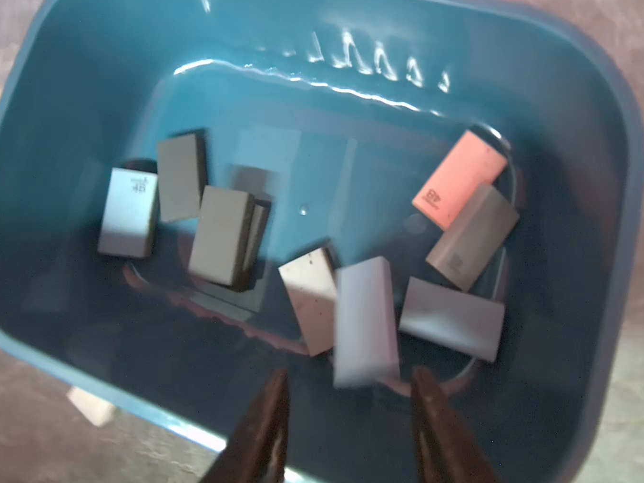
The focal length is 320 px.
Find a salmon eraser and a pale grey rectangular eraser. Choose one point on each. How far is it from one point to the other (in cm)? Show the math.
Salmon eraser: pixel (472, 166), depth ~ 16.0 cm
Pale grey rectangular eraser: pixel (224, 221), depth ~ 16.3 cm
Gap across the image ~ 12.7 cm
Depth gap = 16.3 - 16.0 = 0.3 cm
Straight-line distance = sqrt(gap across the image**2 + depth gap**2) = sqrt(12.7**2 + 0.3**2) = 12.7 cm
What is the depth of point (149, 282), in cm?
18.3
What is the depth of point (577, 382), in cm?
9.9
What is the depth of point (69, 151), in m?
0.162
